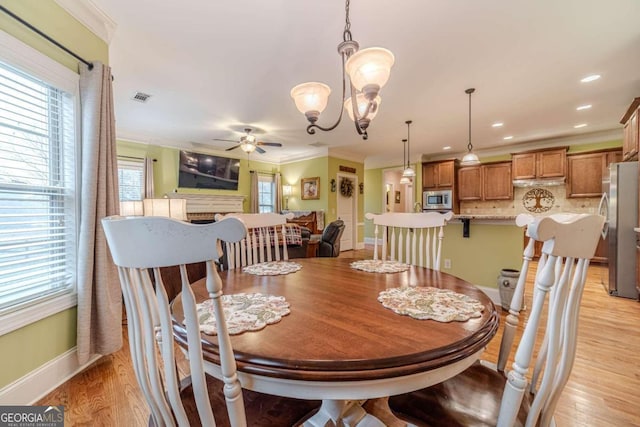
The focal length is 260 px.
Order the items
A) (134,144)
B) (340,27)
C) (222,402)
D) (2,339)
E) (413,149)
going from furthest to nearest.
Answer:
(413,149) > (134,144) > (340,27) > (2,339) > (222,402)

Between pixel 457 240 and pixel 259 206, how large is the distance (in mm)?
5305

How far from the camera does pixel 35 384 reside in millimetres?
1524

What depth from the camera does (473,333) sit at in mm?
748

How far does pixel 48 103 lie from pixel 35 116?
0.42 ft

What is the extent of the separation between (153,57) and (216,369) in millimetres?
2988

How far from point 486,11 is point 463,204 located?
5502mm

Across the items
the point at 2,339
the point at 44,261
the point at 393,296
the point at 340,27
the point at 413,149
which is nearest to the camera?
the point at 393,296

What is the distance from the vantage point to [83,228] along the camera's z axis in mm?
1803

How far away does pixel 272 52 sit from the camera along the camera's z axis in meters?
2.44

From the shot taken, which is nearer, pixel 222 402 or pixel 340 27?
pixel 222 402

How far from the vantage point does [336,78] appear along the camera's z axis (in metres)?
2.92

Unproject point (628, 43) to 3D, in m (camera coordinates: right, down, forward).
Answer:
(2.71, -1.49, 2.28)

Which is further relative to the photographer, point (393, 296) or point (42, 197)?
point (42, 197)

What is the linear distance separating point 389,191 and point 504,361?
7.99 m

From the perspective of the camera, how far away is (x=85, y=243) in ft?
5.90

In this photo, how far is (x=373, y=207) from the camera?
8070mm

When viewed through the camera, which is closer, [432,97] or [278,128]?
[432,97]

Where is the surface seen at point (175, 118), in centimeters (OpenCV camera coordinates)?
(-238, -156, 429)

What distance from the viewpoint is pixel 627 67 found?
268 cm

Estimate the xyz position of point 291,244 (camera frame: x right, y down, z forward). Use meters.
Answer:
(-0.40, 0.43, 3.61)

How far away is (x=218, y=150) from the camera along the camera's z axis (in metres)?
6.38

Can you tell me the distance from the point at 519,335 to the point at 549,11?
2562 mm
